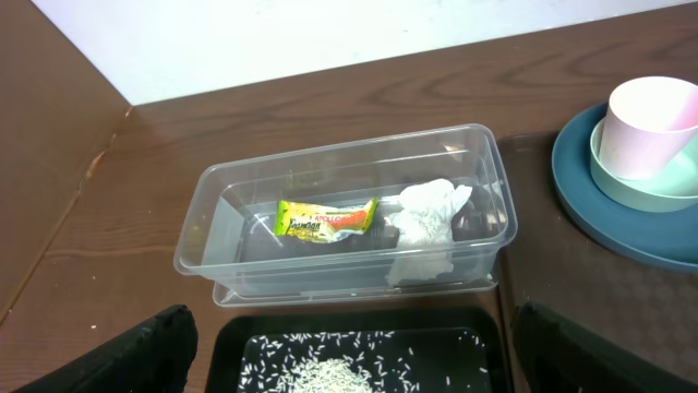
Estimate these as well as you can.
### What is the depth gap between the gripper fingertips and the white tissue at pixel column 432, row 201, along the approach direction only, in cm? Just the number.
27.7

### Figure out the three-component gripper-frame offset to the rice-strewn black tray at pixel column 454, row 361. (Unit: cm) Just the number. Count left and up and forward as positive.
-9.6, -20.8, 15.6

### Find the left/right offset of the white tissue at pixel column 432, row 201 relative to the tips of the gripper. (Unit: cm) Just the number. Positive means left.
-8.9

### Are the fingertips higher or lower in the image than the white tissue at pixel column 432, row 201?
lower

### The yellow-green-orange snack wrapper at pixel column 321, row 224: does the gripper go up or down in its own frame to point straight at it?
down

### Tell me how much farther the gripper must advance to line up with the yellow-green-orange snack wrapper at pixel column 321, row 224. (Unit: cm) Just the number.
29.3

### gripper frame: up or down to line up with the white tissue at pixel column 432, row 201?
down

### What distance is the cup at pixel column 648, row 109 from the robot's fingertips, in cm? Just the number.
39.6

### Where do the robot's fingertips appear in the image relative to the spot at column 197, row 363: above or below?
above

